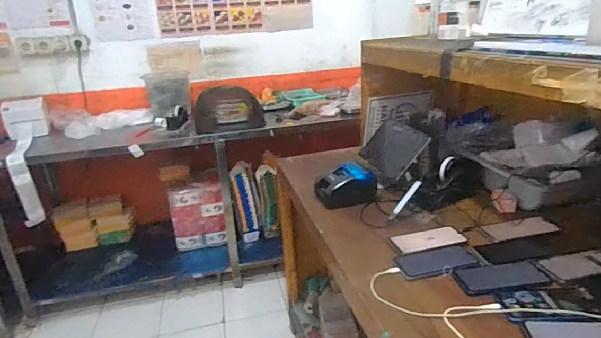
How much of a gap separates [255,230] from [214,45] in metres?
1.10

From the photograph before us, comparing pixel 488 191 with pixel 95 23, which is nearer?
pixel 488 191

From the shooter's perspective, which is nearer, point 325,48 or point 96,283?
point 96,283

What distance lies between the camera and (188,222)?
2150 mm

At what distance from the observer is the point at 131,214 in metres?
2.36

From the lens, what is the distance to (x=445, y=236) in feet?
3.02

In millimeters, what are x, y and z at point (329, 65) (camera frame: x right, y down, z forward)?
(178, -638, 2420)

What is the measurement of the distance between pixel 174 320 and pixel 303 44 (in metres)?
1.71

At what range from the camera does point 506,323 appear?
64.8 centimetres

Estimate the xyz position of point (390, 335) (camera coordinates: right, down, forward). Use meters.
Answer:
(0.150, 0.276, 0.654)

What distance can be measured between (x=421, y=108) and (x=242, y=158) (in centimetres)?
103.7

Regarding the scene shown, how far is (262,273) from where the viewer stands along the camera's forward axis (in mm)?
2125

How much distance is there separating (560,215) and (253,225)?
160.8 cm

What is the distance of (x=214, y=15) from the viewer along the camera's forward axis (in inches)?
88.49

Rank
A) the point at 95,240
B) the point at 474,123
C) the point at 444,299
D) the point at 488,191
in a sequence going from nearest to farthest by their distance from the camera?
1. the point at 444,299
2. the point at 488,191
3. the point at 474,123
4. the point at 95,240

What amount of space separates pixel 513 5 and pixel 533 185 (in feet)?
1.93

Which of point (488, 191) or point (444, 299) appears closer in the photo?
point (444, 299)

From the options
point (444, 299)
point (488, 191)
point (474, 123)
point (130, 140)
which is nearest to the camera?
point (444, 299)

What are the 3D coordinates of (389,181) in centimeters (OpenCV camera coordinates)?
(27.8, 3.9, 122.4)

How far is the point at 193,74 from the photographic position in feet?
7.35

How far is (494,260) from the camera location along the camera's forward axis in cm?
83.0

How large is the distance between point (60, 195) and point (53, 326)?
0.64m

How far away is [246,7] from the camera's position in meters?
2.27
